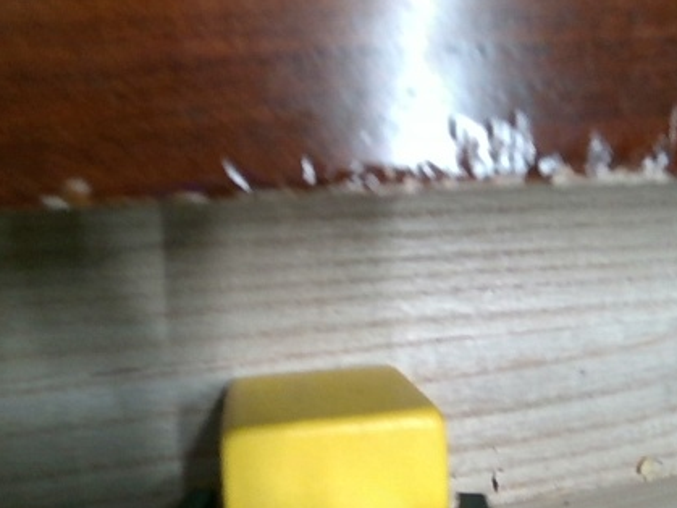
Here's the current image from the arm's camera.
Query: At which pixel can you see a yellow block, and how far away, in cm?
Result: x=333, y=497, 13.1 cm
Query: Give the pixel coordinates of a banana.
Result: banana not found
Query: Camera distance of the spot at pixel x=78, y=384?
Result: 17.2 cm
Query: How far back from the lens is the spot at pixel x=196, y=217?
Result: 17.5 cm
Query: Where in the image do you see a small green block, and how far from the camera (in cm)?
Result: small green block not visible
